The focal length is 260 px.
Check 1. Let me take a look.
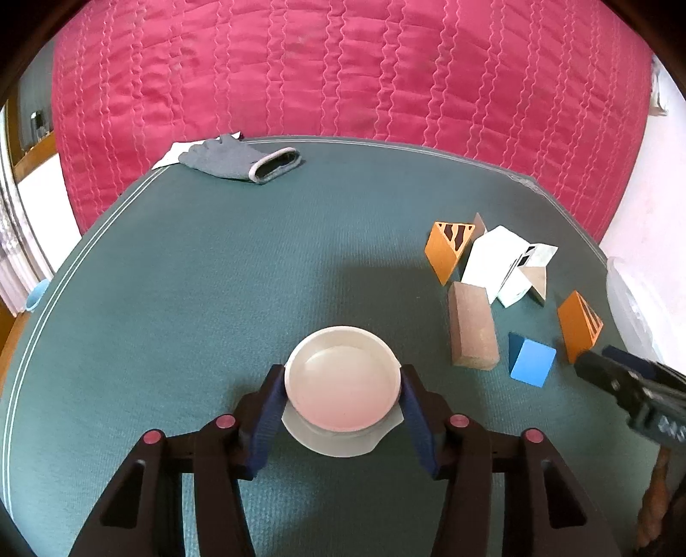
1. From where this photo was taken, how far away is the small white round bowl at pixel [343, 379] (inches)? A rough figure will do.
4 inches
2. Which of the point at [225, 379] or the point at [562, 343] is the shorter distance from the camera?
The point at [225, 379]
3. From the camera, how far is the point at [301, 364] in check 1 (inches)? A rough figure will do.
4 inches
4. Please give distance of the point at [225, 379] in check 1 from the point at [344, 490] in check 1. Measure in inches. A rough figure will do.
3 inches
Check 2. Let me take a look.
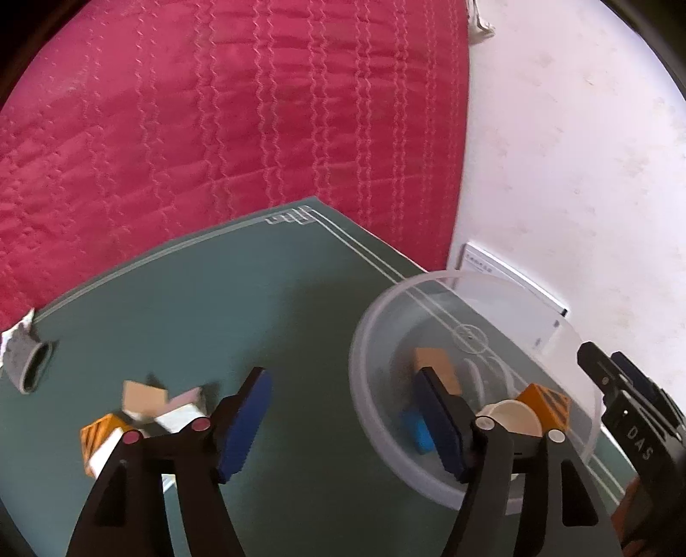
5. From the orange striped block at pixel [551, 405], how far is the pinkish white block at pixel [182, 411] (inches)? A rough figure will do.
10 inches
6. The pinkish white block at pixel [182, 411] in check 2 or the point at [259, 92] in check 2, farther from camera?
The point at [259, 92] in check 2
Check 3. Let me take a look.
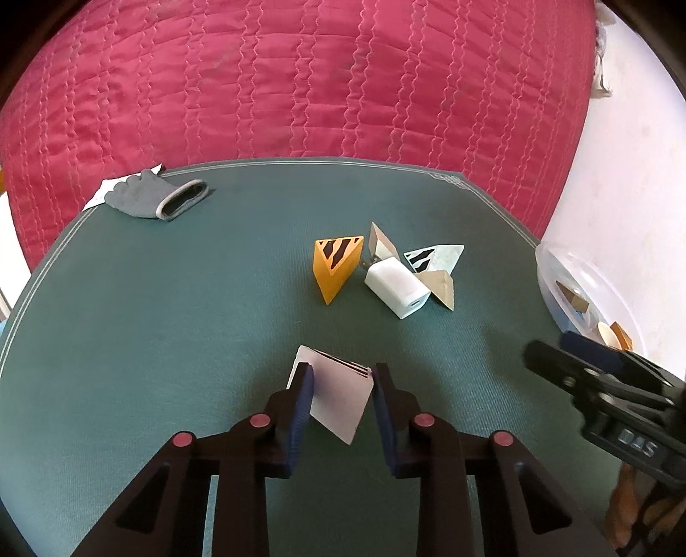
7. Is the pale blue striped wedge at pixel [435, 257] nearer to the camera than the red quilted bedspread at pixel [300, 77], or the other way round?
The pale blue striped wedge
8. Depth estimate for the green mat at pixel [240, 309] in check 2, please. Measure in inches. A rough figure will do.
10 inches
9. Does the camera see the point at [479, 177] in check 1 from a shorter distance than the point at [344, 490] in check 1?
No
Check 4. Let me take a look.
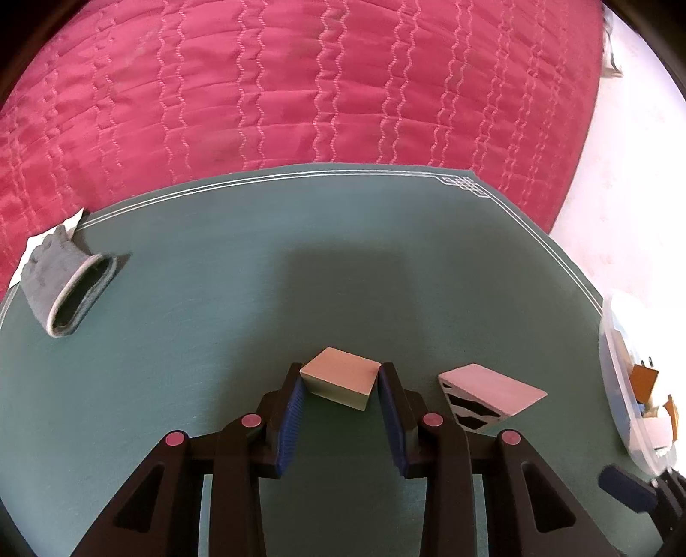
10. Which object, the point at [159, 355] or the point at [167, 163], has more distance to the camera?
The point at [167, 163]
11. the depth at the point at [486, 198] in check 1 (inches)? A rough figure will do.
12 inches
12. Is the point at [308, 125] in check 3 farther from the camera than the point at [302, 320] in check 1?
Yes
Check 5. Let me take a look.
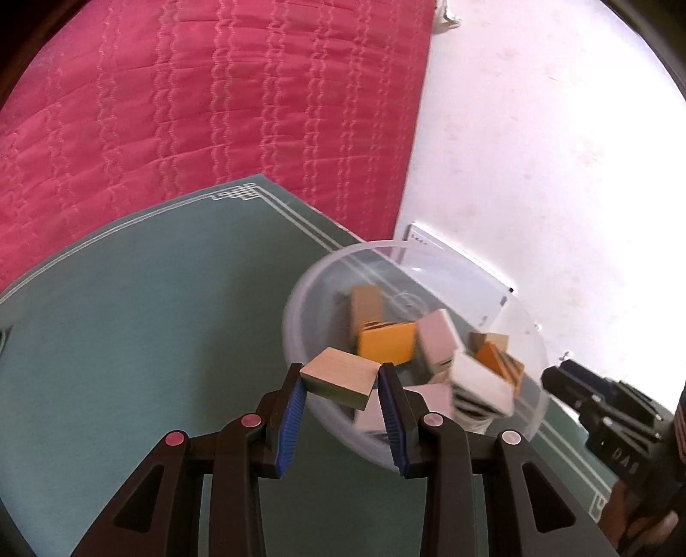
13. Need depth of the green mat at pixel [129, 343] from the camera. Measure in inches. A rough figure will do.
7 inches
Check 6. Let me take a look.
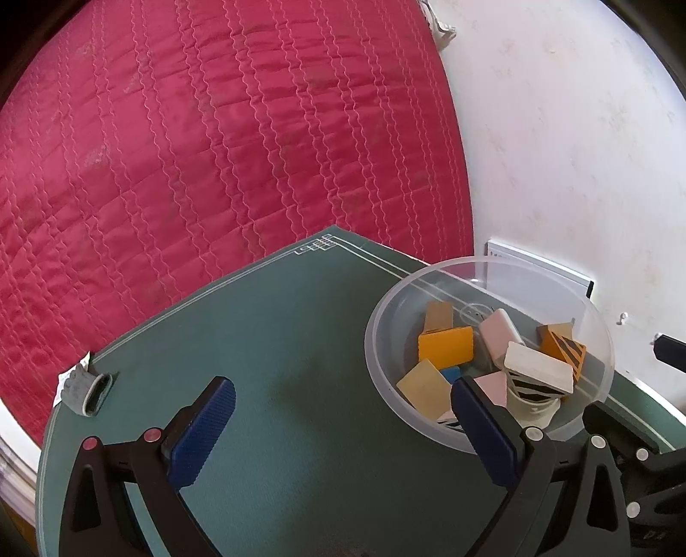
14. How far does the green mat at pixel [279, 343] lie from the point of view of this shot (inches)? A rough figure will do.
11 inches
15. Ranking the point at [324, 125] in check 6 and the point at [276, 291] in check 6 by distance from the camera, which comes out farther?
The point at [324, 125] in check 6
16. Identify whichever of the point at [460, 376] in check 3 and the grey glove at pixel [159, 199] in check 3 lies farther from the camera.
The grey glove at pixel [159, 199] in check 3
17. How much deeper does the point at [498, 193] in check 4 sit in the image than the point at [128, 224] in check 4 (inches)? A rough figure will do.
6 inches
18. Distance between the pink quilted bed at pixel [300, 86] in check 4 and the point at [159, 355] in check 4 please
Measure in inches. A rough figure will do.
13 inches
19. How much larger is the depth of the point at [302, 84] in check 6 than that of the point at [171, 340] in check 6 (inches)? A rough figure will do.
2 inches
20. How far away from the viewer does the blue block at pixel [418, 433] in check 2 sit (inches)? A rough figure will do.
6 inches
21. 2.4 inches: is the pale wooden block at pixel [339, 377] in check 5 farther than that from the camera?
Yes
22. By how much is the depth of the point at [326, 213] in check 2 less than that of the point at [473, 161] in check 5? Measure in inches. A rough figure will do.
7 inches
